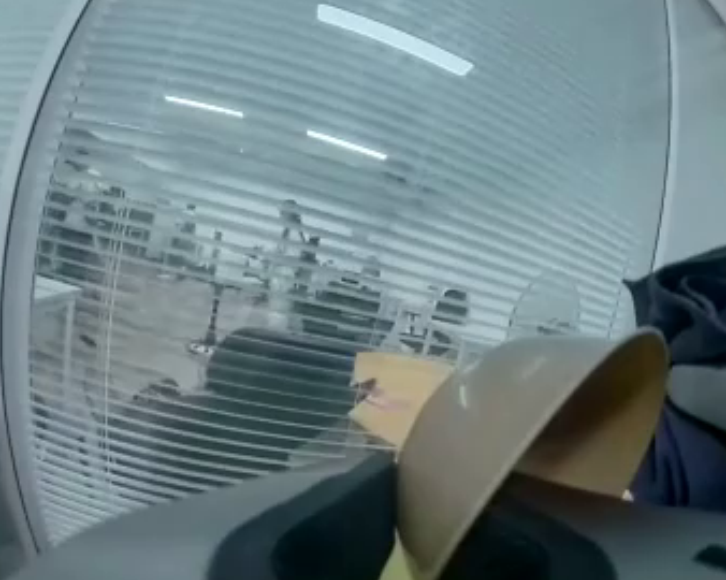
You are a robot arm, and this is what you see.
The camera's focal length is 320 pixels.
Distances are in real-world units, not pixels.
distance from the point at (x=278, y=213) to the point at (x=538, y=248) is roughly 400 mm
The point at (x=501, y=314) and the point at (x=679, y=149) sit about 624 mm from each other.
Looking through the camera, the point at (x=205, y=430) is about 432 mm away.
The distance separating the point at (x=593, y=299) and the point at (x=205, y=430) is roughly 691 mm.
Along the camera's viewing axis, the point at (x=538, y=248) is 479 mm out.
